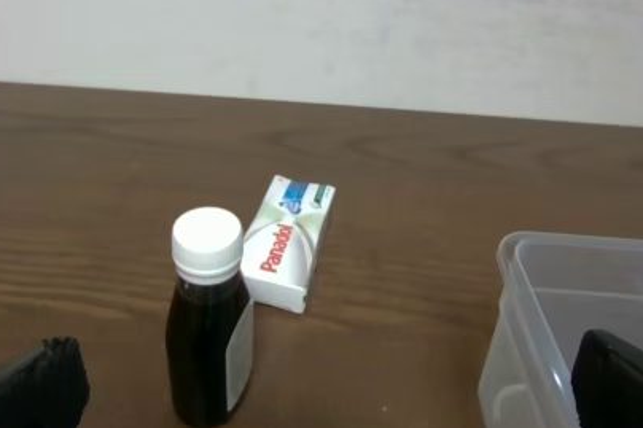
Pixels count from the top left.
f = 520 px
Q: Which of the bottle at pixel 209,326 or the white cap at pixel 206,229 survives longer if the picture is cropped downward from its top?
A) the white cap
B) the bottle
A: B) the bottle
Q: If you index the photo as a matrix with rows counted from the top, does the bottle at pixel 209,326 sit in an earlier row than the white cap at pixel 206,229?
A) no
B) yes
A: A) no
